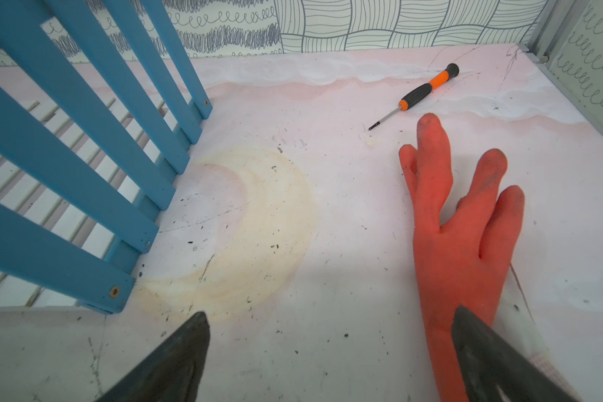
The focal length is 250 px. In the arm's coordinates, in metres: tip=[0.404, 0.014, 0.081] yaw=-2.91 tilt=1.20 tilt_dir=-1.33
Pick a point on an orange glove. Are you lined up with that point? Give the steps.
Orange glove: pixel (462, 250)
Spot straight below the gripper: (332, 358)
Error right in the picture ≈ 0.080 m
Error up in the picture ≈ 0.046 m
Picture right, in the arm's axes = (cos(yaw), sin(yaw)) = (cos(-2.91), sin(-2.91)) = (-0.973, -0.230)
Picture up, in the arm's axes = (-sin(yaw), cos(yaw)) = (0.230, -0.973)
Move = error right × picture right + error up × picture up = 0.080 × (-0.973, -0.230) + 0.046 × (0.230, -0.973) = (-0.067, -0.063) m
Target = tip + move = (0.404, 0.014) + (-0.067, -0.063) = (0.337, -0.049) m
Length of the move = √((-0.067)² + (-0.063)²) = 0.092 m
Lined up (within 0.02 m)? 0.092 ≥ 0.02, so no
